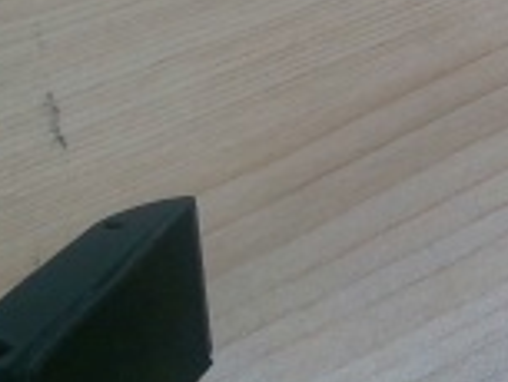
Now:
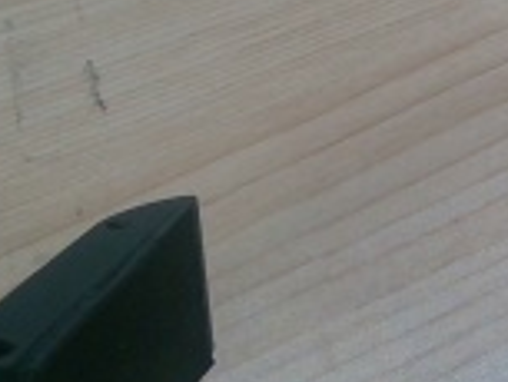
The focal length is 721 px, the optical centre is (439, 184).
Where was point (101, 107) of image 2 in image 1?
[61, 144]
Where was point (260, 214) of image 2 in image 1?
[231, 262]
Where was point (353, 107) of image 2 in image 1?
[331, 142]
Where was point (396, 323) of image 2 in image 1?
out of view
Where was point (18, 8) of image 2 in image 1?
out of view
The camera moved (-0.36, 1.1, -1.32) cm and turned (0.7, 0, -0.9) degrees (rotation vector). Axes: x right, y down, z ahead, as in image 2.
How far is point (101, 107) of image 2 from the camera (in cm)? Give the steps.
In image 1: (61, 144)
Lens distortion: small
Corrected for the turn = (61, 144) rotated by (-0.7, 0, 0.9) degrees = (62, 147)
Disparity in y = 147 − 107 = 40 px
Pixels from centre = 147 − 184 = -37 px
Depth = (focal length × move down − pixels from centre × move ahead) / disparity = (721 × 1.1 − (-37) × (-1.32)) / 40 = (793.1 − 48.84) / 40 = 744.26 / 40 = 18.6 cm
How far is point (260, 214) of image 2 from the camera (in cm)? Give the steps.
In image 1: (231, 262)
Lens distortion: small
Corrected for the turn = (231, 262) rotated by (-0.7, 0, 0.9) degrees = (229, 268)
Disparity in y = 268 − 214 = 54 px
Pixels from centre = 268 − 184 = 84 px
Depth = (focal length × move down − pixels from centre × move ahead) / disparity = (721 × 1.1 − 84 × (-1.32)) / 54 = (793.1 − (-110.88)) / 54 = 903.98 / 54 = 16.7 cm
